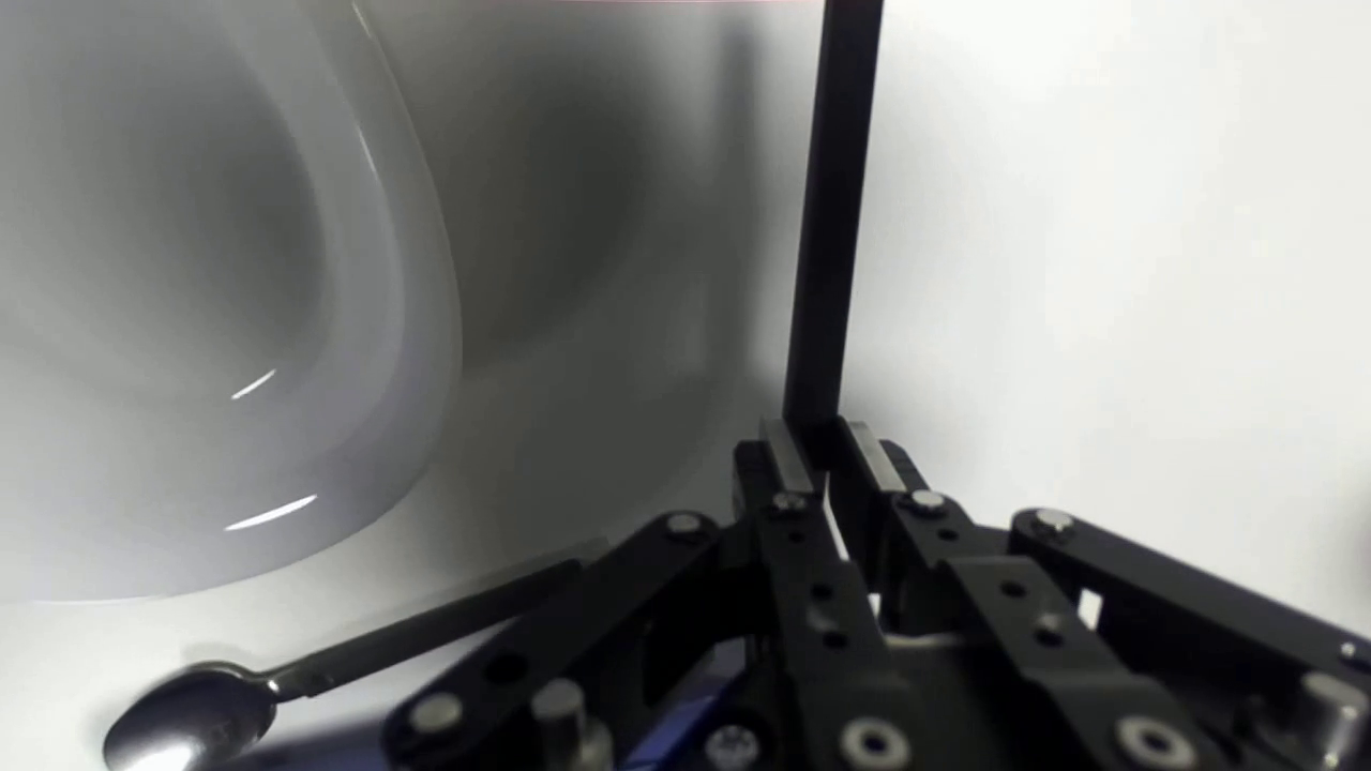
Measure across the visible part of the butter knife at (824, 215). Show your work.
Physical size: about 1.2 cm
Opposite edges: (802, 213), (859, 219)
Size in pixels = sqrt((859 - 802)^2 + (219 - 213)^2) = 57 px
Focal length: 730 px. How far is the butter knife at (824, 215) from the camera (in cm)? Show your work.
Depth = focal length * physical size / size in pixels = 730 * 1.2 / 57 = 15.4 cm
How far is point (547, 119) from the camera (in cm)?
20.2
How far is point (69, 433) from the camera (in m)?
0.23
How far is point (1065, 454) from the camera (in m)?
0.24
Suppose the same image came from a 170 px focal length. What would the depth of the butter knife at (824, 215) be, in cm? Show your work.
Depth = focal length * physical size / size in pixels = 170 * 1.2 / 57 = 3.6 cm
